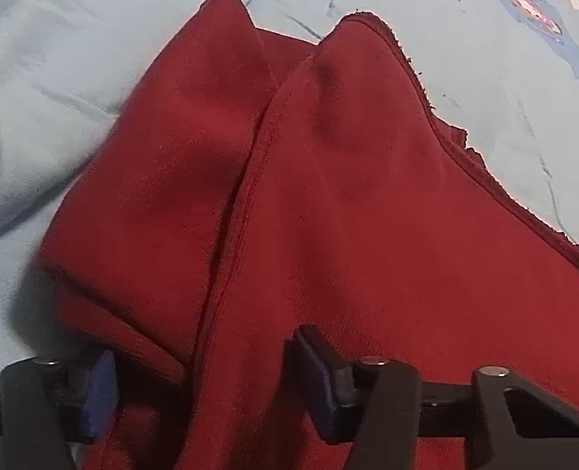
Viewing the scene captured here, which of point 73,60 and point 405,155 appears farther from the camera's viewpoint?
point 405,155

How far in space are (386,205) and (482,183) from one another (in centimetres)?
10.2

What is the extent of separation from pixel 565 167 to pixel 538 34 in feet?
1.04

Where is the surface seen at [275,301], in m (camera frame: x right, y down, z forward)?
(-0.004, 0.019, 0.158)

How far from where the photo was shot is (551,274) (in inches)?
11.97

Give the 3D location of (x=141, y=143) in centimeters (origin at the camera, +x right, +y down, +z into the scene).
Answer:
(-4.4, -2.8, 16.2)

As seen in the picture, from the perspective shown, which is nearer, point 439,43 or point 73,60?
point 73,60

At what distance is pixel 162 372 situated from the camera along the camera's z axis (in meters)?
0.13

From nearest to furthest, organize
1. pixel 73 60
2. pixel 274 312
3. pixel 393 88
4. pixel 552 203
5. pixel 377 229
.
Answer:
pixel 274 312, pixel 73 60, pixel 377 229, pixel 393 88, pixel 552 203

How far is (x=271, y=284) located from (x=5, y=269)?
0.08 m

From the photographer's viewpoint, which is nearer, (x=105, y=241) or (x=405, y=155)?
(x=105, y=241)

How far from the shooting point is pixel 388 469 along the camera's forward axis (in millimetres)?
71

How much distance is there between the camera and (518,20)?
655 millimetres

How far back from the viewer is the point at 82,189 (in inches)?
5.72

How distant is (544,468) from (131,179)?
0.13 metres

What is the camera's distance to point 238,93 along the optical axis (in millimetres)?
205

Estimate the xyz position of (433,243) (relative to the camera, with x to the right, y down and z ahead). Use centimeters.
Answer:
(6.4, 0.4, 24.1)

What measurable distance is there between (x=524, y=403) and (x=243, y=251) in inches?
3.67

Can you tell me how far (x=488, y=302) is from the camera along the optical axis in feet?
0.81

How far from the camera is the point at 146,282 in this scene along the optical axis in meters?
0.14

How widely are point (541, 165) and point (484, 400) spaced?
0.39 meters

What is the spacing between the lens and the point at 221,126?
186 mm

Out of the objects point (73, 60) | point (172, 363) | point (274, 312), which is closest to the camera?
point (172, 363)
